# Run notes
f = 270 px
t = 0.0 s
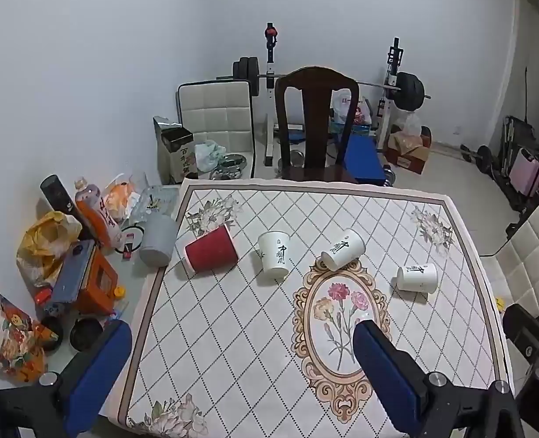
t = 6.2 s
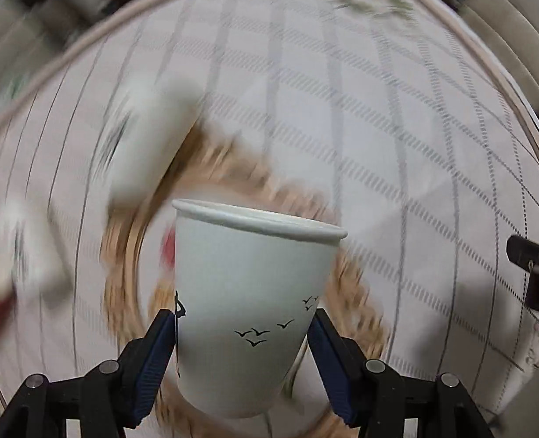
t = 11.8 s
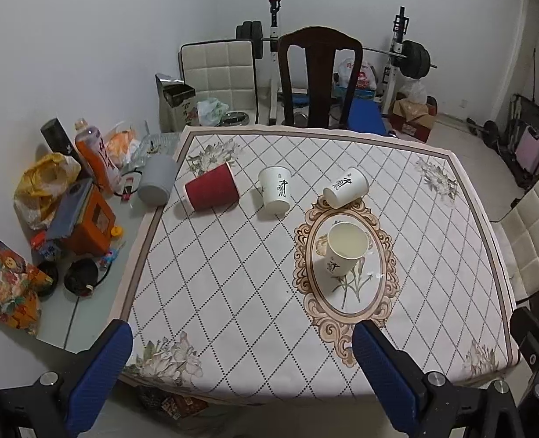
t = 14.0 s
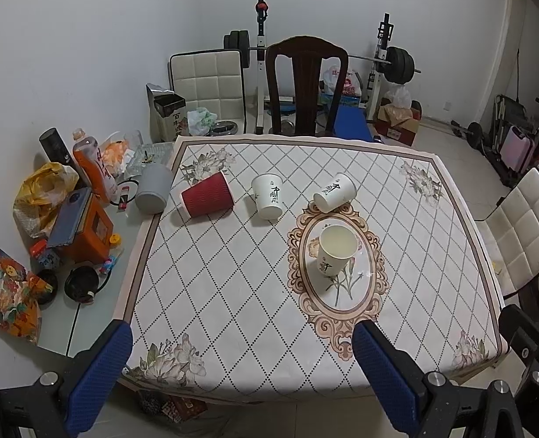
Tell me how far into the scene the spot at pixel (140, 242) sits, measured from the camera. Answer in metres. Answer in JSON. {"estimate_m": 0.572}
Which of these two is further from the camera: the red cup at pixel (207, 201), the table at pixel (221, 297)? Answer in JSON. {"estimate": "red cup"}
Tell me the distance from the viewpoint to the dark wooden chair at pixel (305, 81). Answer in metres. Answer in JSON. {"estimate_m": 1.264}
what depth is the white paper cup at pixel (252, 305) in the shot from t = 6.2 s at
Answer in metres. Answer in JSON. {"estimate_m": 0.085}
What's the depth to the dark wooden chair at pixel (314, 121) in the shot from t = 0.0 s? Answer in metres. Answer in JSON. {"estimate_m": 1.304}
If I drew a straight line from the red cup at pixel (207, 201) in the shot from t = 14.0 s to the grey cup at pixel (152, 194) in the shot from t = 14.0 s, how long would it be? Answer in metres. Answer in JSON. {"estimate_m": 0.131}
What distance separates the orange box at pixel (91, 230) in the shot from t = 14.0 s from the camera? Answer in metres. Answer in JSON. {"estimate_m": 0.480}
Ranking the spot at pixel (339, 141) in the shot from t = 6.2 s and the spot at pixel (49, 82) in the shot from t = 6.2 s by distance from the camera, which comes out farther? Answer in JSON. {"estimate": "spot at pixel (49, 82) in the shot from t = 6.2 s"}
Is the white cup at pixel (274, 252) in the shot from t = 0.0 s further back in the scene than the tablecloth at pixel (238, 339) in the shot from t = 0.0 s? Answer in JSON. {"estimate": true}
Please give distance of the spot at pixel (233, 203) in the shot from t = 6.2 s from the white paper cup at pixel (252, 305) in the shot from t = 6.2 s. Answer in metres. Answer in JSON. {"estimate_m": 0.147}
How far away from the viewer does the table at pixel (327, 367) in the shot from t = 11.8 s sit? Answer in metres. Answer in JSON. {"estimate_m": 0.394}
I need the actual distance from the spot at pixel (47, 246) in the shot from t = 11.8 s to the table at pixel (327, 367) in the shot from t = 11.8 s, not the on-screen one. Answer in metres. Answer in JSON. {"estimate_m": 0.645}
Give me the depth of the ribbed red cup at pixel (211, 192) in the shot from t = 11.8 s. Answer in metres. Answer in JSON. {"estimate_m": 0.561}
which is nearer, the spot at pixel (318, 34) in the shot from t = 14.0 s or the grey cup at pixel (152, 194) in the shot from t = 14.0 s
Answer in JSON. {"estimate": "grey cup at pixel (152, 194) in the shot from t = 14.0 s"}
